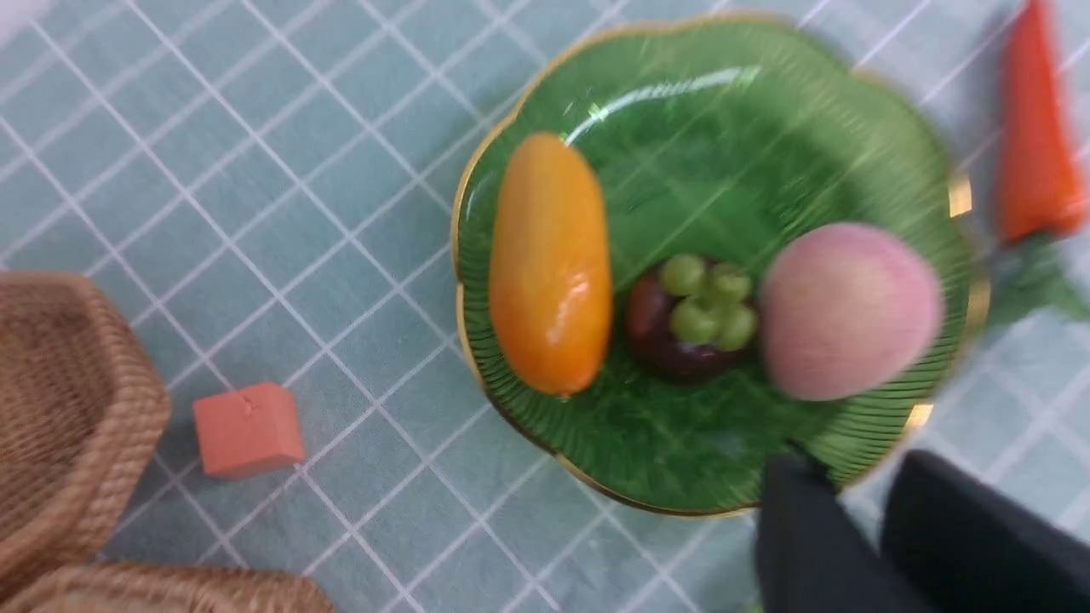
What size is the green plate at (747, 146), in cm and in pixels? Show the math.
Actual size ~ 24.3 cm
Edge pixels: (512, 113), (919, 424)
Apparent size = sqrt((919 - 512)**2 + (424 - 113)**2) = 512 px
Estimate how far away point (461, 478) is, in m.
0.389
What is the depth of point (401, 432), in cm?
39.6
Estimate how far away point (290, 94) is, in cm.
44.4
